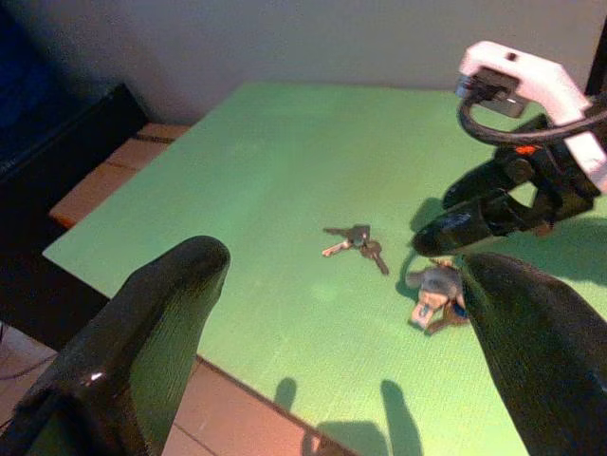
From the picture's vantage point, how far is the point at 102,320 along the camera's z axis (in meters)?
0.07

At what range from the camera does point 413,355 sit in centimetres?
29.4

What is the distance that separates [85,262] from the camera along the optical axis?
0.46m

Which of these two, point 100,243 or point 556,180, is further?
point 100,243

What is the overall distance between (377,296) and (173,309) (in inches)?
11.03

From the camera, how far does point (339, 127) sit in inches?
20.43

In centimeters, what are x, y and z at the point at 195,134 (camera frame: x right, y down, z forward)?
(-17.1, -14.7, 60.1)

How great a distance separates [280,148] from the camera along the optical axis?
20.38 inches

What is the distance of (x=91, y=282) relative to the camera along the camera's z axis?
43.4cm

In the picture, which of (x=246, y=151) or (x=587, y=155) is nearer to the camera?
(x=587, y=155)

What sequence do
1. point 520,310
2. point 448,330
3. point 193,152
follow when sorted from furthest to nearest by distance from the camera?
1. point 193,152
2. point 448,330
3. point 520,310

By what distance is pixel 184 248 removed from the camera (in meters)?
0.09

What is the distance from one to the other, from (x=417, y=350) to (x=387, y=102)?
35.6 centimetres

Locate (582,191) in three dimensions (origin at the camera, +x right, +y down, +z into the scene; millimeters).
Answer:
(147, -20, 204)

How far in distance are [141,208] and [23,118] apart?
58.2 centimetres

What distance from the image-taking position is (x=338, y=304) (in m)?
0.34

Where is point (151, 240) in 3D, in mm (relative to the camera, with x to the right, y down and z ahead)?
(-182, 14, 457)

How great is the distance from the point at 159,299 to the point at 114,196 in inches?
20.89

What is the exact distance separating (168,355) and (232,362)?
0.896 feet

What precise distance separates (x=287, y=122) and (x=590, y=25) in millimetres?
364

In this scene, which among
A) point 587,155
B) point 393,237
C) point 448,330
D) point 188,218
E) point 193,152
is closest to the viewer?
point 587,155

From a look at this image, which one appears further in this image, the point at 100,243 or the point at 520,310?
the point at 100,243

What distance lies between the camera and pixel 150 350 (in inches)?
2.55
